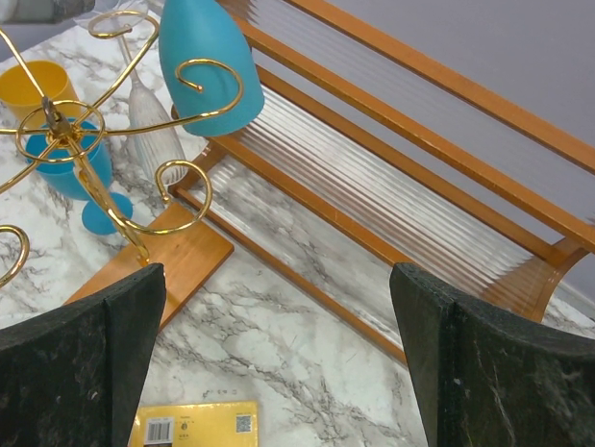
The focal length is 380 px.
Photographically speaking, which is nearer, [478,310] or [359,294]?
[478,310]

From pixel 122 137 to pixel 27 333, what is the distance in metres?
0.644

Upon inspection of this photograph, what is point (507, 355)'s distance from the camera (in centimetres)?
7.1

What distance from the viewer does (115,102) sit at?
686 millimetres

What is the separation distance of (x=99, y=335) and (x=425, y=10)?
54.0 cm

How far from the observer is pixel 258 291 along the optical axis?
55.1 cm

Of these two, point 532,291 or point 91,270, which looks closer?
point 532,291

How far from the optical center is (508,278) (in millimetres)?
502

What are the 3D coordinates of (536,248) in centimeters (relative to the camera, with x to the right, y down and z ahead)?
(28.4, 3.0, 44.6)

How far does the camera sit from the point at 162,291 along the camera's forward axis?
0.145 m

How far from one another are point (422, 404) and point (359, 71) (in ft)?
1.189

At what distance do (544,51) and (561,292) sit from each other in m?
0.384

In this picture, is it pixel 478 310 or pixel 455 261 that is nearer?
pixel 478 310

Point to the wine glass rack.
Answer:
[180,252]

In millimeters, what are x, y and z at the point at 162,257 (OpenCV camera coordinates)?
(-192, 48, 538)

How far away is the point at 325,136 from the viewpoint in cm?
68.6

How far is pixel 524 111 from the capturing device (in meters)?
0.357

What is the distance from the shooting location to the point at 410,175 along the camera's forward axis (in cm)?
49.5
